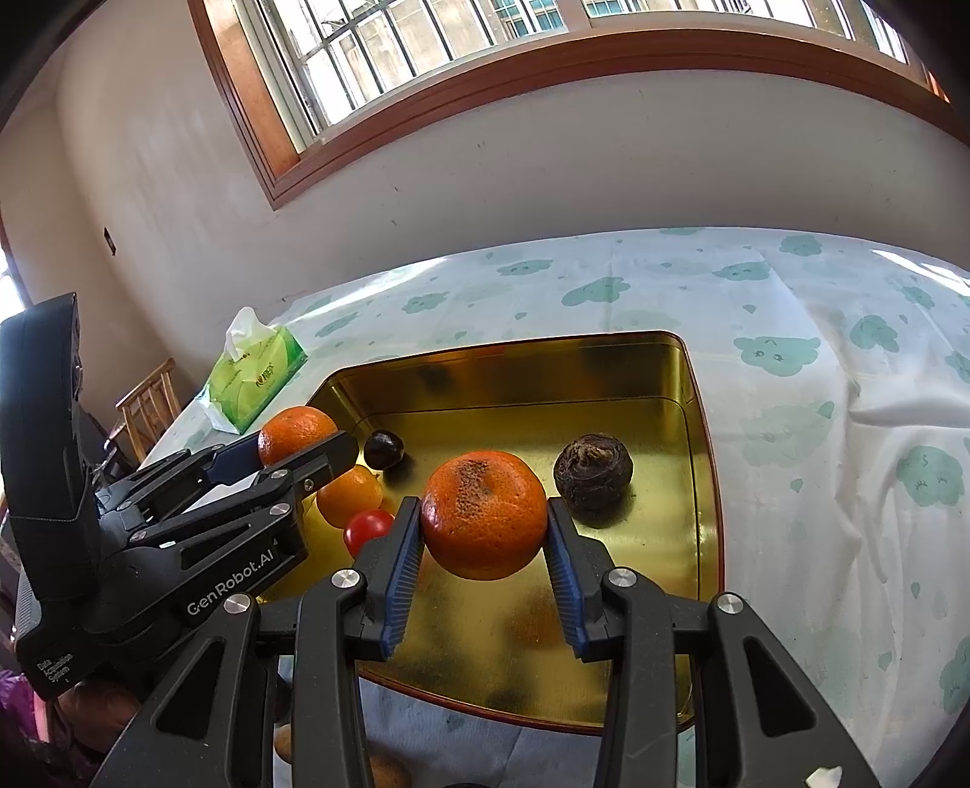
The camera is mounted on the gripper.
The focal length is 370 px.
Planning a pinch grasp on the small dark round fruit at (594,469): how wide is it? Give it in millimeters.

36 millimeters.

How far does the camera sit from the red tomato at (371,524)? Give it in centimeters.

17.5 centimeters.

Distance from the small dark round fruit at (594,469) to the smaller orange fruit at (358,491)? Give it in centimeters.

12.5 centimeters.

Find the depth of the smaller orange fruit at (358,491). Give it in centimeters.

19.5 centimeters.

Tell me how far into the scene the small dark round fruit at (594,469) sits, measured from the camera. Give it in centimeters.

16.0 centimeters.

